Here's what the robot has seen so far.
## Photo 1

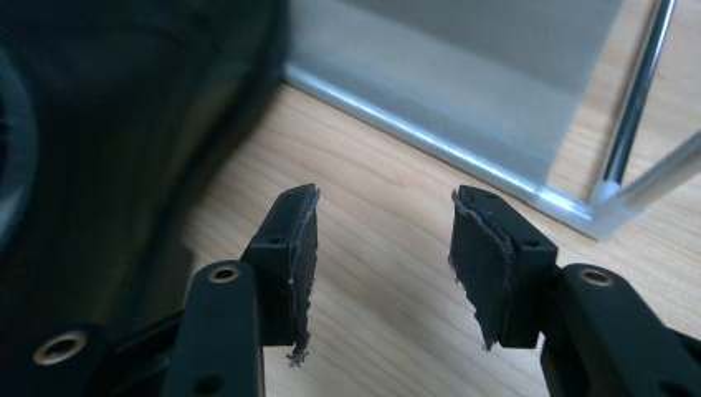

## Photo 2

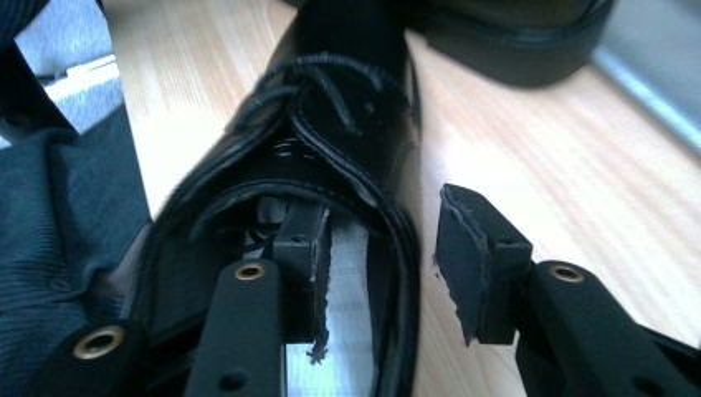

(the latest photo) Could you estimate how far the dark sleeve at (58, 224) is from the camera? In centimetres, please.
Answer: Around 23.0 centimetres
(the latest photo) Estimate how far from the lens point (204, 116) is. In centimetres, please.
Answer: Around 23.3 centimetres
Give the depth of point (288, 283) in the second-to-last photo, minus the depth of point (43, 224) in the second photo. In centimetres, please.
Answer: -14.7 centimetres
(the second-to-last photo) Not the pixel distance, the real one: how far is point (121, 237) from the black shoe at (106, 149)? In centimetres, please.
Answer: Around 4.1 centimetres
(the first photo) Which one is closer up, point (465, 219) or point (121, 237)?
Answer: Point (465, 219)
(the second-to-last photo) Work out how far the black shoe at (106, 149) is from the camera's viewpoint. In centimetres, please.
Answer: Around 16.1 centimetres
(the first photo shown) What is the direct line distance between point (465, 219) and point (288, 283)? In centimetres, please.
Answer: Around 5.0 centimetres
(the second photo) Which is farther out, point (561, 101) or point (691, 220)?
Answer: Point (561, 101)
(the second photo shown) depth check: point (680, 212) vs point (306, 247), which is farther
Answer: Point (680, 212)
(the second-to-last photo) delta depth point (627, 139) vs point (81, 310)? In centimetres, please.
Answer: Around 5.2 centimetres
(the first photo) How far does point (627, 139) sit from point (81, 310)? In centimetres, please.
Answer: Around 25.6 centimetres
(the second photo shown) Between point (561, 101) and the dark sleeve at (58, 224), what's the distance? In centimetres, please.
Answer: Around 32.3 centimetres
